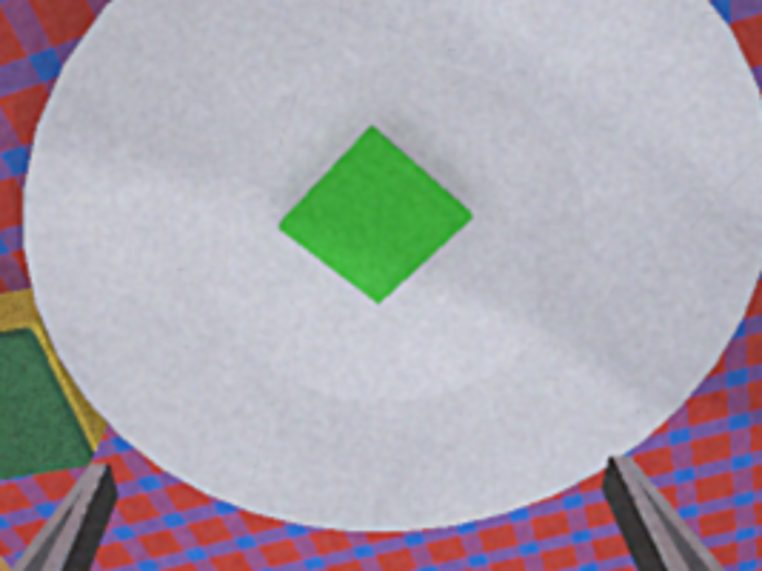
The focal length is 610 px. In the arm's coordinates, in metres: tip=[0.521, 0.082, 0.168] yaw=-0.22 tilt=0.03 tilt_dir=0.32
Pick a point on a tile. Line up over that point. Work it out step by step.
Tile: pixel (375, 215)
Spot straight below the gripper: (344, 237)
Gap right in the picture ≈ 0.012 m
Gap up in the picture ≈ 0.008 m
Picture right, in the arm's axes = (cos(yaw), sin(yaw)) = (cos(-0.22), sin(-0.22)) = (0.976, -0.218)
Picture up, in the arm's axes = (-sin(yaw), cos(yaw)) = (0.218, 0.976)
Move = gap right × picture right + gap up × picture up = 0.012 × (0.976, -0.218) + 0.008 × (0.218, 0.976) = (0.013, 0.005) m
Goal = tip + move = (0.521, 0.082) + (0.013, 0.005) = (0.534, 0.087) m
Length of the move = √(0.013² + 0.005²) = 0.014 m
Lined up already (within 0.02 m)? 0.014 < 0.02, so yes
